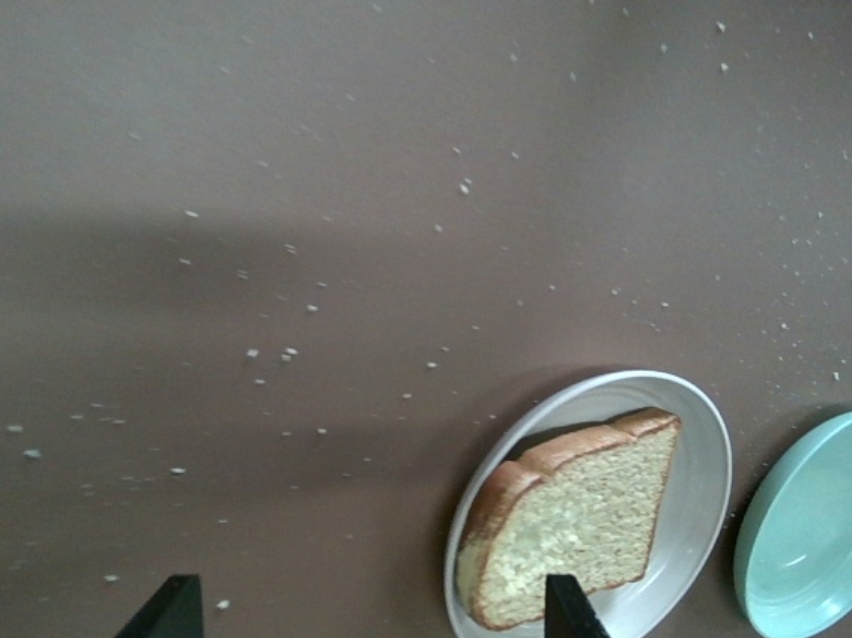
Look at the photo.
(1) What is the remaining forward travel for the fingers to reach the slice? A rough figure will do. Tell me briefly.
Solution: Around 5 inches forward.
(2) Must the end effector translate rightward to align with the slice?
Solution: yes
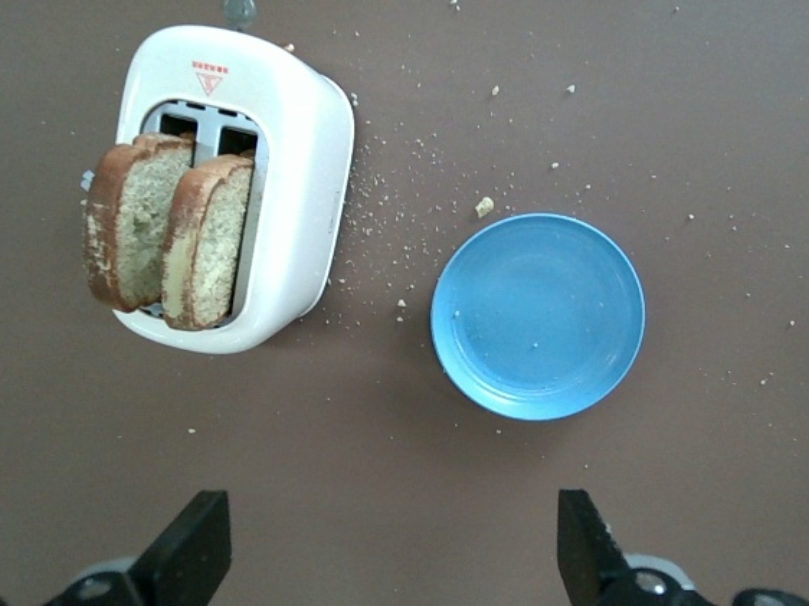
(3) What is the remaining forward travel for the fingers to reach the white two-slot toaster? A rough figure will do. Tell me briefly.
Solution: Around 8 inches forward.
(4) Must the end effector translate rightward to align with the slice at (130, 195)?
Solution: no
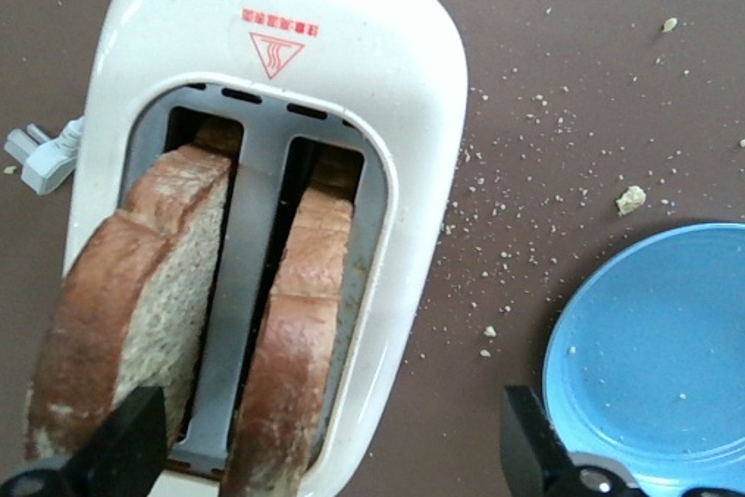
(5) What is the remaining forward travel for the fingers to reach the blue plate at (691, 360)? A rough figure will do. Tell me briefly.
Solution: Around 8 inches forward.
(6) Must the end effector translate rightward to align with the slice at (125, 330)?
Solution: no
